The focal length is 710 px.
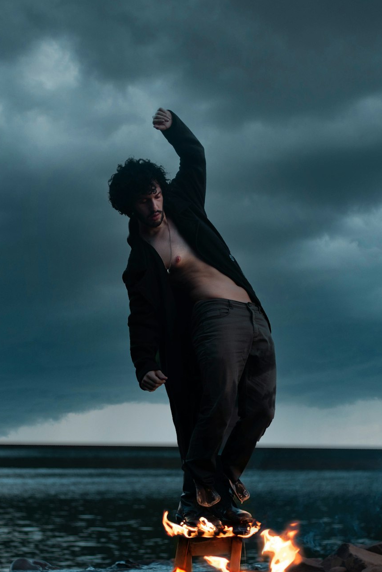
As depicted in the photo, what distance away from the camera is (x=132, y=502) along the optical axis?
3467 cm

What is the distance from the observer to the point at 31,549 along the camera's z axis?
1755 centimetres

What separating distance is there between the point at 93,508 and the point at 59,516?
406cm

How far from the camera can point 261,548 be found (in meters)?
16.6

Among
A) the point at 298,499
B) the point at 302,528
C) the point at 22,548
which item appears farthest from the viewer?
the point at 298,499

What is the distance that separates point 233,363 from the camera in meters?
5.36

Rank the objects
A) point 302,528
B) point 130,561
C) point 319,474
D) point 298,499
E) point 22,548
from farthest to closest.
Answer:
point 319,474 → point 298,499 → point 302,528 → point 22,548 → point 130,561

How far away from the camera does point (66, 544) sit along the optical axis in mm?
18431

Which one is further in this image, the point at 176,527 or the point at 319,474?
the point at 319,474

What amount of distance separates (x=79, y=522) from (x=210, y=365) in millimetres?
21078

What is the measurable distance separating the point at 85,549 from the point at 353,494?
2843cm

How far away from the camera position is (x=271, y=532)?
20.5 feet

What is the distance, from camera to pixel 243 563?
13.2 meters

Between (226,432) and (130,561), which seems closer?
(226,432)

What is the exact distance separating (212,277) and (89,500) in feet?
107

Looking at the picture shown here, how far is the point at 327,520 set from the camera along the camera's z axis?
25.2m

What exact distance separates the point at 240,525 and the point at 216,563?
630 millimetres

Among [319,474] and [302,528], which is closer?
[302,528]

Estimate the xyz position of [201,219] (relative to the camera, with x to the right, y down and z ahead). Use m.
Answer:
(0.09, -0.57, 6.04)

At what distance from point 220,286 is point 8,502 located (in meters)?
33.1

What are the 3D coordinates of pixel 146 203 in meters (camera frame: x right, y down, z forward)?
(-0.36, -0.67, 5.70)

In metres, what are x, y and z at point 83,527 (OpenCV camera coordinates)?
(-3.47, 7.81, 22.65)

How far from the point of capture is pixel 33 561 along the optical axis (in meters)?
12.7
